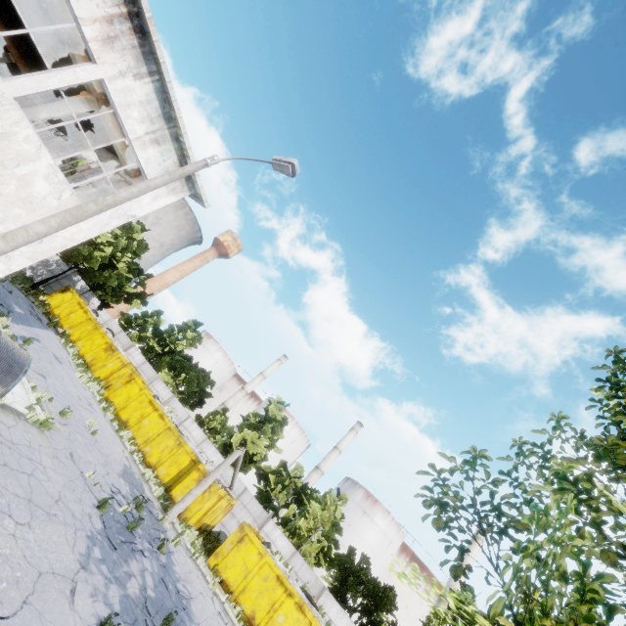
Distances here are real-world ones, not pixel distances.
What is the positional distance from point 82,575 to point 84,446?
23.6ft

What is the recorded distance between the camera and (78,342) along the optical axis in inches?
1035

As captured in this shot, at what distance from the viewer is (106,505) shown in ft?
34.3

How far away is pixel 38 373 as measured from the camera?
14352mm

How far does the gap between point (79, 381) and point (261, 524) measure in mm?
16532

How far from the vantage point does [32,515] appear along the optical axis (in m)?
7.32

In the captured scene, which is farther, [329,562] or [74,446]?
[329,562]

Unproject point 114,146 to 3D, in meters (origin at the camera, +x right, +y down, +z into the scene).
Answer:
(-8.92, -7.51, 14.09)

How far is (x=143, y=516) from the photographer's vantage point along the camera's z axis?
1349cm

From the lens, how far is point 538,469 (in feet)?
16.5

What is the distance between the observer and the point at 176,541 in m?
14.4

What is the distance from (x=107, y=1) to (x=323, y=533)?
107ft

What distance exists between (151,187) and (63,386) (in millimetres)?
13639

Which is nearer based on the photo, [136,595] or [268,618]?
[136,595]

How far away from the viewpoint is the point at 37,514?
24.6ft

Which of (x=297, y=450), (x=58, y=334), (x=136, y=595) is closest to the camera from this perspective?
(x=136, y=595)

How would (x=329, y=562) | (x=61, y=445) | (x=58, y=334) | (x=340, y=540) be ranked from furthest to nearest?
(x=340, y=540)
(x=58, y=334)
(x=329, y=562)
(x=61, y=445)

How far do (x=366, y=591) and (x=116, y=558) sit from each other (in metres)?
26.0

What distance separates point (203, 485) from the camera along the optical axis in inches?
656

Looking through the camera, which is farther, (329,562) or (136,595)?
(329,562)

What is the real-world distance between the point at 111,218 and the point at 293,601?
19921 millimetres

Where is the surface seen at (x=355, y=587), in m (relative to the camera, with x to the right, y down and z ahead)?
(3.42, 22.04, 25.14)

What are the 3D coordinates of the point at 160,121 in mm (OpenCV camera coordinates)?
(-5896, -7412, 12133)
